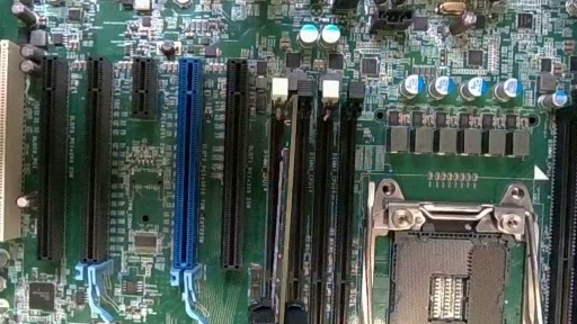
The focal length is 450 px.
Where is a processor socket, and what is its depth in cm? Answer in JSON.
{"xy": [451, 278], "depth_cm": 19.3}
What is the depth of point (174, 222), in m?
0.196
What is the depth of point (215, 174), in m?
0.199
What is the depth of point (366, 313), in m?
0.195
